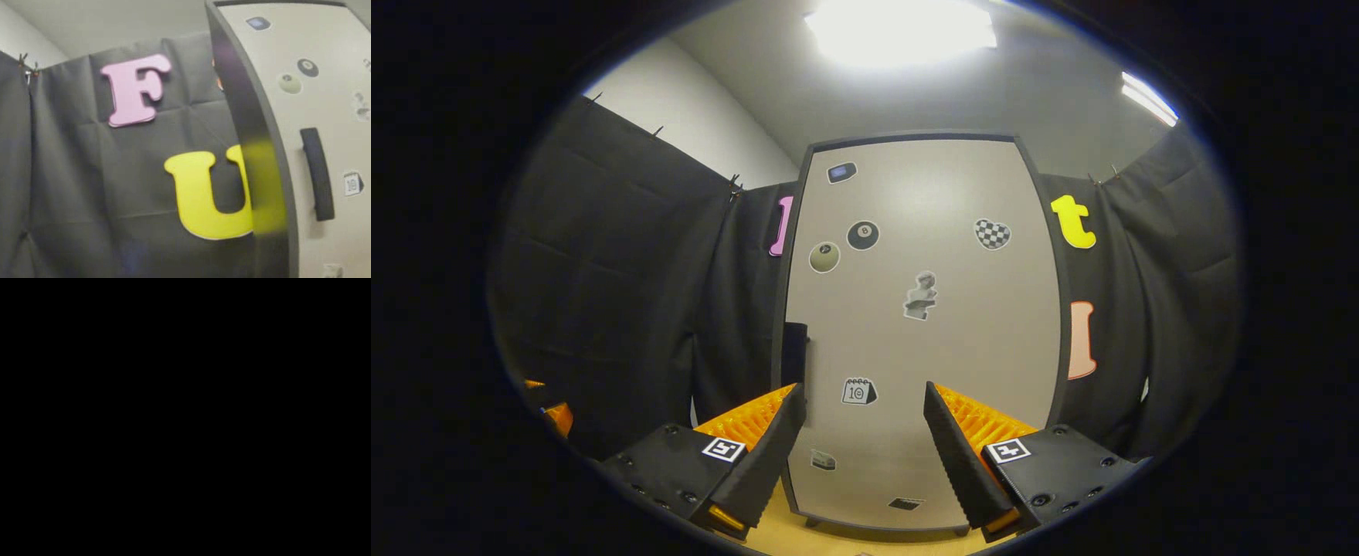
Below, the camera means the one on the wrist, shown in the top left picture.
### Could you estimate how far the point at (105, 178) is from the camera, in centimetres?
96.7 cm

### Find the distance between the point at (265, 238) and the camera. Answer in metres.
0.560 m

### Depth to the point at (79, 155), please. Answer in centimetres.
101.2 cm

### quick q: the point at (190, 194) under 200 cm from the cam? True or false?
true

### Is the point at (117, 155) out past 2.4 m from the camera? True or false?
false

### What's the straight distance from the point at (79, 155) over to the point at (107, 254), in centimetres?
42.6 cm

